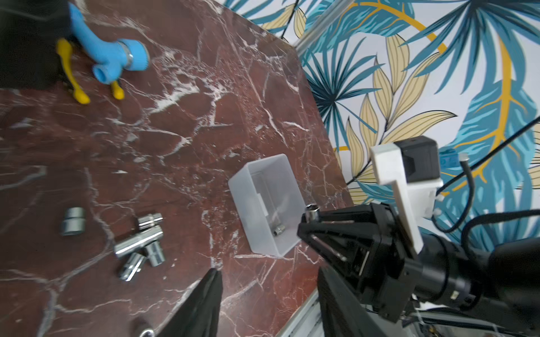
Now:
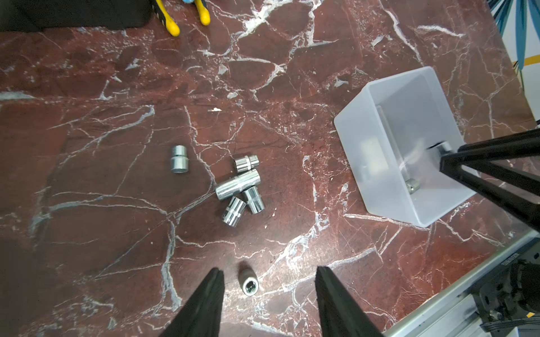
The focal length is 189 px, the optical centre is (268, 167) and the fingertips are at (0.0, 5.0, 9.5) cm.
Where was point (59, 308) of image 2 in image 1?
out of view
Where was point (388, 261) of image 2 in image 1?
[267, 289]
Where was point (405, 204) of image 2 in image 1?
[270, 243]
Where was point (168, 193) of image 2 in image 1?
[51, 258]
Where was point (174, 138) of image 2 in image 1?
[67, 199]
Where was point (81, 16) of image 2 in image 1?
out of view
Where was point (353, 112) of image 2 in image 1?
[239, 179]
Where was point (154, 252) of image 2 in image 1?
[20, 331]
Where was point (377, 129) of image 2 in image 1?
[253, 192]
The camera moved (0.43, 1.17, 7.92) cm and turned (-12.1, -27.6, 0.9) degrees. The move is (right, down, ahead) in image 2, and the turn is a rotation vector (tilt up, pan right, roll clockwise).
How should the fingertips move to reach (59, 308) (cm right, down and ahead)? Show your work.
Match in image 1: out of view, so can't triangulate
Depth by eye ≈ 15.6 cm
Right of the camera ≈ -17.4 cm
Down from the camera ≈ 10.9 cm
Offset = (right, down, depth) − fingertips = (-17.4, 10.9, 15.6) − (0.0, 5.0, 9.5) = (-17.4, 5.9, 6.1) cm
Would closing now pinch that exact spot? no
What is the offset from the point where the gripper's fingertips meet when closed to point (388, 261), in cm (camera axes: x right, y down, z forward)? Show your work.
Match in image 1: (267, 289)
Lens distortion: small
Without the rotation = (267, 289) rotated by (12.1, 27.6, -0.9) degrees = (362, 248)
Shift in x = 362 − 388 = -26 px
Pixels from centre = 362 − 268 = 94 px
Depth = (focal length × move right − pixels from centre × move ahead) ÷ shift = (189 × 0.43 − 94 × 7.92) ÷ (-26) = (81.27 − 744.48) ÷ (-26) = -663.21 ÷ (-26) = 25.5 cm
Right of the camera ≈ 16.2 cm
Down from the camera ≈ 11.9 cm
Offset = (right, down, depth) − fingertips = (16.2, 11.9, 25.5) − (0.0, 5.0, 9.5) = (16.2, 6.9, 16.0) cm
Would closing now pinch that exact spot? no
